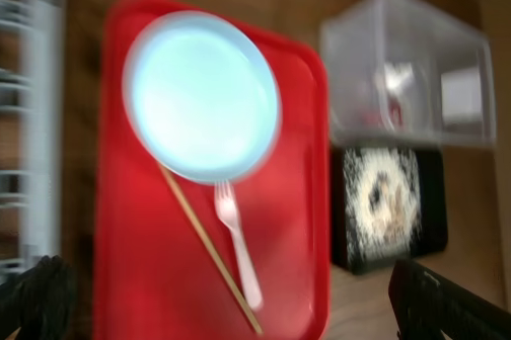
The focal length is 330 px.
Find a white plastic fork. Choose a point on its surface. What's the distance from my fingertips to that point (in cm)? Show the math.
Where the fingertips would meet: pixel (229, 275), depth ≈ 9.5 cm
White plastic fork: pixel (226, 207), depth ≈ 37.5 cm
Forward = object depth - fingertip depth = 37.5 - 9.5 = 28.0 cm
Right of the fingertips ≈ -0.6 cm
Down from the fingertips ≈ 2.2 cm
Distance = √(forward² + right² + down²) = √(28.0² + (-0.6)² + 2.2²) = 28.1 cm
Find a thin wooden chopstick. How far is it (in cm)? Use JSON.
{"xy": [199, 229], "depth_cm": 36.1}
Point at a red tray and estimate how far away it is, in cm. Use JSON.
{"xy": [163, 294], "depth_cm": 33.7}
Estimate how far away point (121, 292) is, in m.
0.315
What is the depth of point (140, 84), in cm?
33.7
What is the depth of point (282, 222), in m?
0.427
